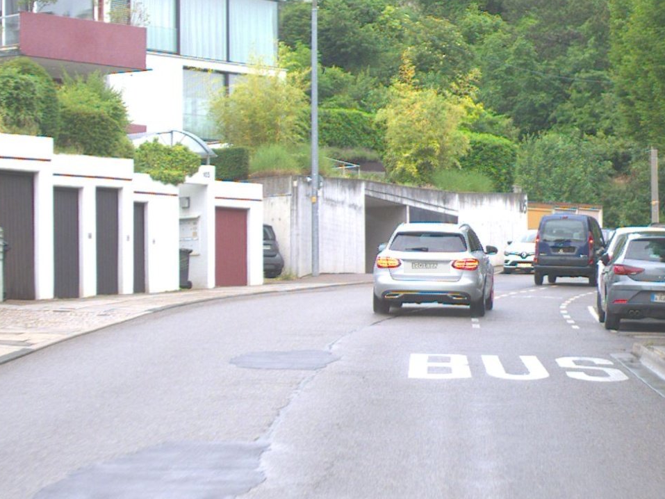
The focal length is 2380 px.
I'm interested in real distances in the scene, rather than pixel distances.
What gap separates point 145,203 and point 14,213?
11.9m

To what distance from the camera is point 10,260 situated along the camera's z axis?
3784 cm

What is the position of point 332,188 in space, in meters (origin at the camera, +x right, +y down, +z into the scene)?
(0.00, -1.69, 66.72)

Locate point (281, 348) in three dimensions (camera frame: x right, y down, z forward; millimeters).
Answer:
(-579, 1100, 26712)

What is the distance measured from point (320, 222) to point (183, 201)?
493 inches

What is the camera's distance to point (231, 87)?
70.7m

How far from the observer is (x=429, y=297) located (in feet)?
123

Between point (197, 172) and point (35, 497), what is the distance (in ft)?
135

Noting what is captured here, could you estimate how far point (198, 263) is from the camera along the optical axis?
177 ft

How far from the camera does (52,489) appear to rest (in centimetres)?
1343

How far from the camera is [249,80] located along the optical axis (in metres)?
71.2

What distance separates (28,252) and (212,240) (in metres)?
18.7

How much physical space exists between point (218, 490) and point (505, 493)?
1.63 m

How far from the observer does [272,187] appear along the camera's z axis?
204ft

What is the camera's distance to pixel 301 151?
67880mm

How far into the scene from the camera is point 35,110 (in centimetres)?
4657

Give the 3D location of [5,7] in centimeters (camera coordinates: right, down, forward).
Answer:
(-957, -705, 7018)
